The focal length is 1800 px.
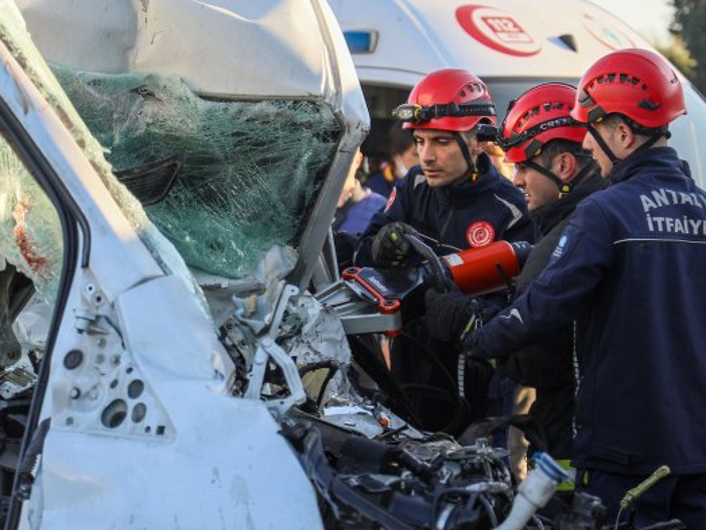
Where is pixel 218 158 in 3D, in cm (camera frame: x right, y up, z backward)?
(-35, 28, -465)

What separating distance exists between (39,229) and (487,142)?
9.57ft

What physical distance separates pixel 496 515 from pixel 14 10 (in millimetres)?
1594

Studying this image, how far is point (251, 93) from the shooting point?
464cm

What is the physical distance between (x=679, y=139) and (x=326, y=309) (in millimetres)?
5563

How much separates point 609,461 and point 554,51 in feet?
18.3

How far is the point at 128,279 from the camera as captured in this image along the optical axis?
12.1ft

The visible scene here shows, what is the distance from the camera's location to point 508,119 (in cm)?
649

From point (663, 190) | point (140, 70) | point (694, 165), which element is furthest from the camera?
point (694, 165)

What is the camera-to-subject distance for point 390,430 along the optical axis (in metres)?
4.30

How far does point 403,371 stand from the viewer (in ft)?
19.6

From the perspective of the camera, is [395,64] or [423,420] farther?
[395,64]

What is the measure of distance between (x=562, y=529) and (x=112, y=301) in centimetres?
103

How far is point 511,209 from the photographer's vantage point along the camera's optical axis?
259 inches

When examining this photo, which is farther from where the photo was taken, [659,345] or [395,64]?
[395,64]

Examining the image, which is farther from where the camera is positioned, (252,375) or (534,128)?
(534,128)

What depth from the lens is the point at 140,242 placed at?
3.75 meters

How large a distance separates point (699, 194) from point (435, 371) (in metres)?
1.10

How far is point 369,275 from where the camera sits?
530 cm

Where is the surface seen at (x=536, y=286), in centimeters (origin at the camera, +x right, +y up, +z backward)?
(53, -6, -521)

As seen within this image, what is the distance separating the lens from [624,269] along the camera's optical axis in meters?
5.18

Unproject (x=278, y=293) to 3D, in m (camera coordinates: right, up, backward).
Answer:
(-0.18, -0.07, -4.36)

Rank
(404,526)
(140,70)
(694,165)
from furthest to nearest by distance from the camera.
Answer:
(694,165), (140,70), (404,526)
